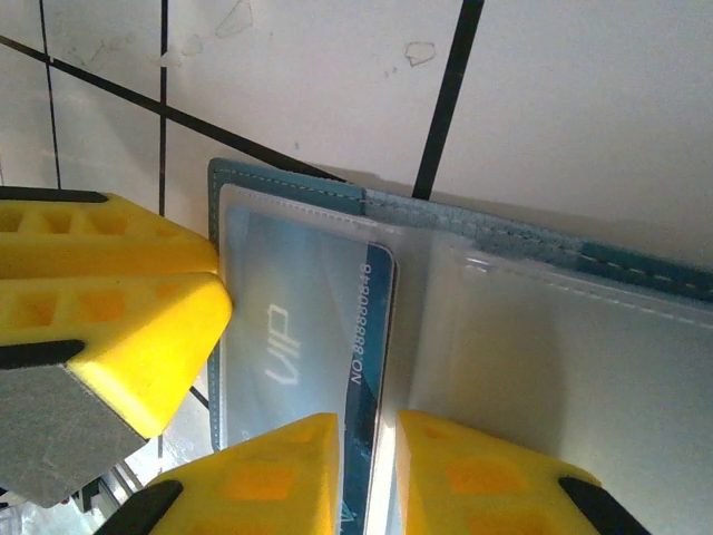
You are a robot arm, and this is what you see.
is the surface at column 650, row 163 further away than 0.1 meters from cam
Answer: no
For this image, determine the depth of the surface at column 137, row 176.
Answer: 0.162 meters
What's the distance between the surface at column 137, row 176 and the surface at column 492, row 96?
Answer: 0.137 meters
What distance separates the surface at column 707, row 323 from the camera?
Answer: 0.061 meters
